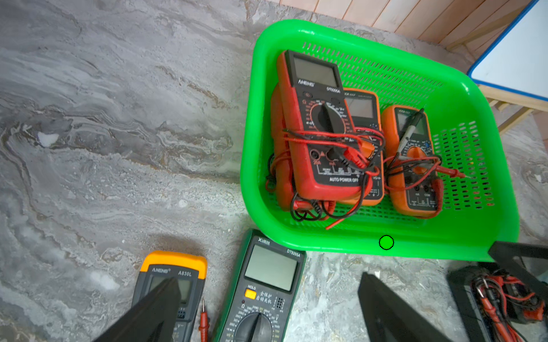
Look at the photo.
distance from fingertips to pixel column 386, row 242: 164 mm.
